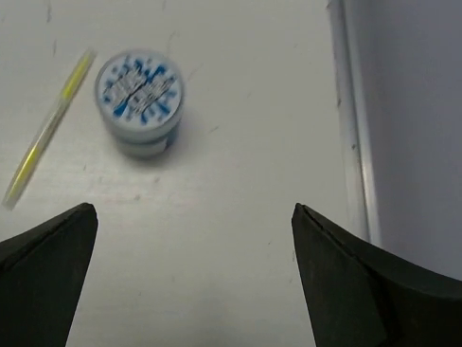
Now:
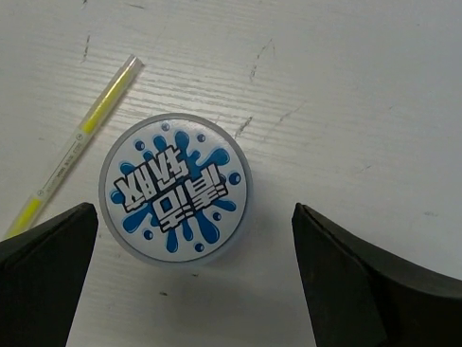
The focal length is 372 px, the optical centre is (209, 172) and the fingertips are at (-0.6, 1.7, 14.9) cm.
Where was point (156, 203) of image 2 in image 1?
[130, 100]
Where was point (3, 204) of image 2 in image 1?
[7, 158]
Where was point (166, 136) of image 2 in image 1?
[129, 61]
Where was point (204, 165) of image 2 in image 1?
[154, 75]
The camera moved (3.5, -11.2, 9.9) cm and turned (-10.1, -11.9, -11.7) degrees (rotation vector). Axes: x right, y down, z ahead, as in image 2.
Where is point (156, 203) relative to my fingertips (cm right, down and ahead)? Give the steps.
In image 1: (130, 100)
Lens distortion: small
Without the rotation = (130, 100) rotated by (10.1, 11.9, 11.7) degrees = (230, 24)
Parallax in y = 24 − 203 = -179 px
Pixels from centre = 24 − 172 = -148 px
Depth = (focal length × move down − pixels from centre × move ahead) ÷ parallax = (372 × (-11.2) − (-148) × 9.9) ÷ (-179) = (-4166.4 − (-1465.2)) ÷ (-179) = -2701.2 ÷ (-179) = 15.1 cm
Right of the camera = (x − centre x) × depth ÷ focal length = (156 − 209) × 15.1 ÷ 372 = -2.2 cm
Down from the camera = (y − centre y) × depth ÷ focal length = (203 − 172) × 15.1 ÷ 372 = 1.3 cm
Offset = (right, down, depth) − fingertips = (-2.2, 1.3, 15.1) − (-0.6, 1.7, 14.9) = (-1.6, -0.4, 0.2) cm
If I closed now, would that point be between the fingertips? yes
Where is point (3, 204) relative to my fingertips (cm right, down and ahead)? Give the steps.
In image 1: (7, 158)
Lens distortion: small
Without the rotation = (7, 158) rotated by (10.1, 11.9, 11.7) degrees = (106, 64)
Parallax in y = 64 − 204 = -140 px
Pixels from centre = 64 − 172 = -108 px
Depth = (focal length × move down − pixels from centre × move ahead) ÷ parallax = (372 × (-11.2) − (-108) × 9.9) ÷ (-140) = (-4166.4 − (-1069.2)) ÷ (-140) = -3097.2 ÷ (-140) = 22.1 cm
Right of the camera ≈ -12.4 cm
Down from the camera ≈ 1.9 cm
Offset = (right, down, depth) − fingertips = (-12.4, 1.9, 22.1) − (-0.6, 1.7, 14.9) = (-11.8, 0.2, 7.2) cm
If I closed now, would that point be between the fingertips? no
